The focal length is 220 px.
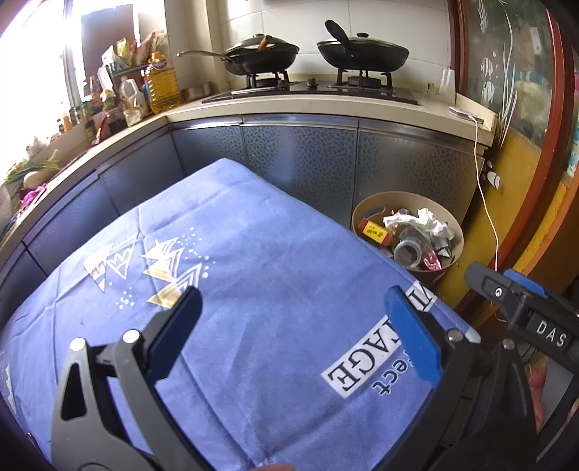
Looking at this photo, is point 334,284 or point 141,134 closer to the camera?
point 334,284

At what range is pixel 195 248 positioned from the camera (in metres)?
0.289

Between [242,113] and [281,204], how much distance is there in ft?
1.451

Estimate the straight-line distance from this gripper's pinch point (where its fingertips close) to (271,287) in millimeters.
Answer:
123

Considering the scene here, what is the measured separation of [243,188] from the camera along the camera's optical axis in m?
0.381

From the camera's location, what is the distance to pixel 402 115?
437mm

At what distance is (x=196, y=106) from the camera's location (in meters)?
0.677

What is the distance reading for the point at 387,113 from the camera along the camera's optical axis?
0.452 meters

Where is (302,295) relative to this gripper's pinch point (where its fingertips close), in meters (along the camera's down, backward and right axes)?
(0.038, -0.108, 0.011)

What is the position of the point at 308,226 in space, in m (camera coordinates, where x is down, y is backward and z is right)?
(-0.004, -0.302, 0.021)

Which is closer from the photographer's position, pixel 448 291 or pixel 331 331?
pixel 331 331

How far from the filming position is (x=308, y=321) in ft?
0.715

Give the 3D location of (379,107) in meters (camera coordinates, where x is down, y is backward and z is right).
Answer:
(-0.294, -0.450, 0.209)

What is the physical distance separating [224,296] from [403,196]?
38.9 cm

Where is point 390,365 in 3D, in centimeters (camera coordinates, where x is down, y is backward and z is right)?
(13.6, -17.8, 9.7)

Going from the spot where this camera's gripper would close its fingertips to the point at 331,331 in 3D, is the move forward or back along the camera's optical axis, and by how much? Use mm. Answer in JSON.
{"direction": "forward", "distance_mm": 79}

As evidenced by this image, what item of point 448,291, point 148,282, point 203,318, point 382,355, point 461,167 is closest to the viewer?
point 382,355

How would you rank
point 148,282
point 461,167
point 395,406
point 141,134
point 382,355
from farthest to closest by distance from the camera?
point 141,134
point 461,167
point 148,282
point 382,355
point 395,406

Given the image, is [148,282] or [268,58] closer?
[148,282]

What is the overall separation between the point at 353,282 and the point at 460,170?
19.25 inches

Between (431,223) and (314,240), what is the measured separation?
21.2cm

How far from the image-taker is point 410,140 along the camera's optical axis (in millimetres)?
482

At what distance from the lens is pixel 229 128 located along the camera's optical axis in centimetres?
68.0

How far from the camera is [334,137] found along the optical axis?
0.569 metres

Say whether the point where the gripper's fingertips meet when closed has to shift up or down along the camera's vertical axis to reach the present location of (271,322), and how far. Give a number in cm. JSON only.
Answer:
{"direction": "down", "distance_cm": 6.2}

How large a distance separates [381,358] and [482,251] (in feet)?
1.545

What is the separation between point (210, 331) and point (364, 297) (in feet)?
0.572
